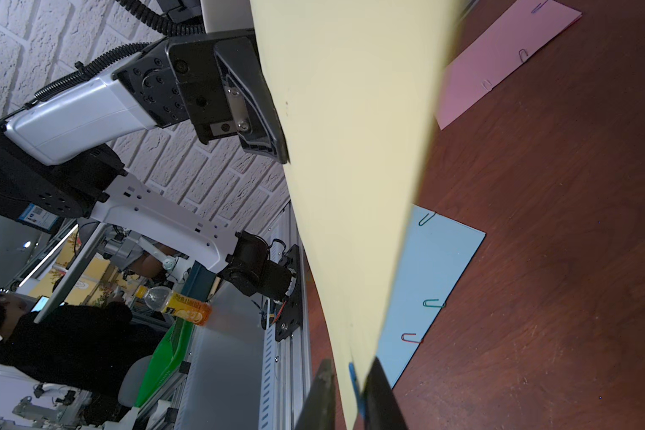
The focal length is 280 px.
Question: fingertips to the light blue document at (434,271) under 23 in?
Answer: Yes

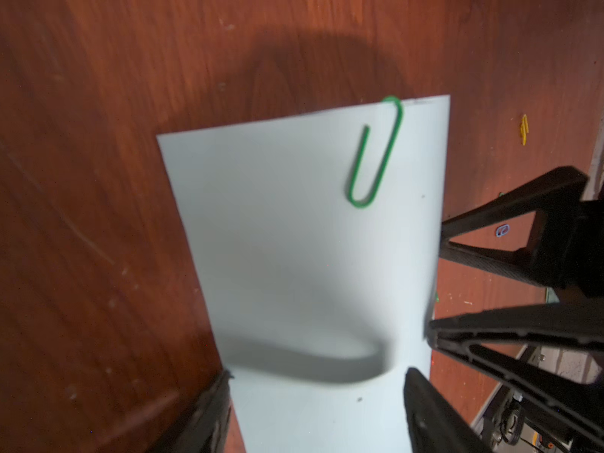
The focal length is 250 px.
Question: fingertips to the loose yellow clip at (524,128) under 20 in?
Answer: Yes

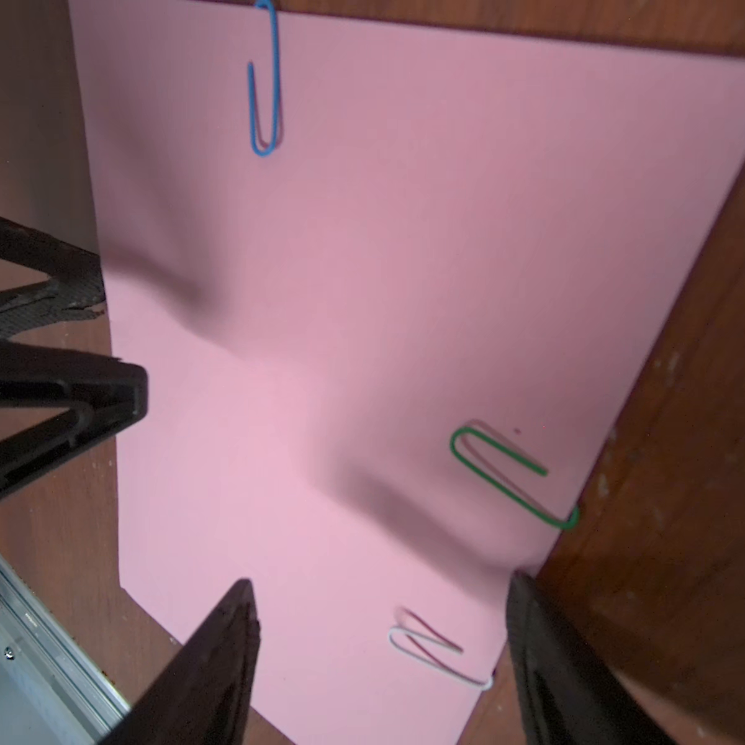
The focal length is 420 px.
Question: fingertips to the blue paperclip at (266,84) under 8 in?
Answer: Yes

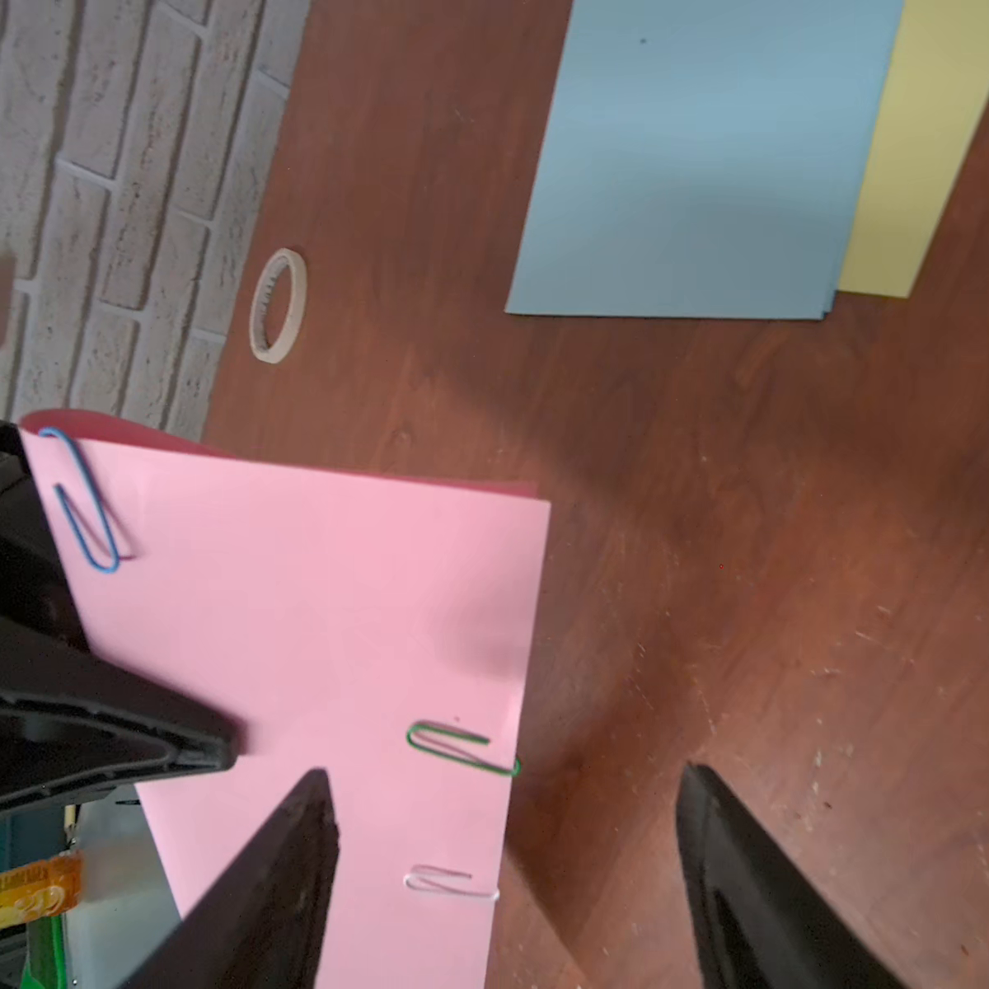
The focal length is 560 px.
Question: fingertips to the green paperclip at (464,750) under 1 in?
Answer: No

